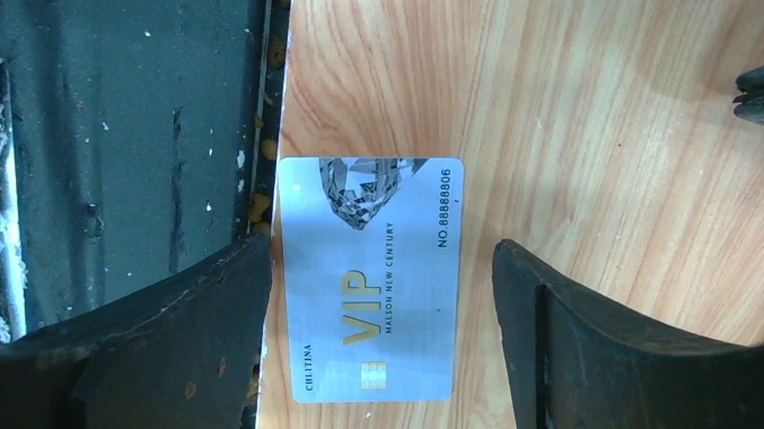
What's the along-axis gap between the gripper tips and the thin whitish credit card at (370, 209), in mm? Approx. 6 millimetres.
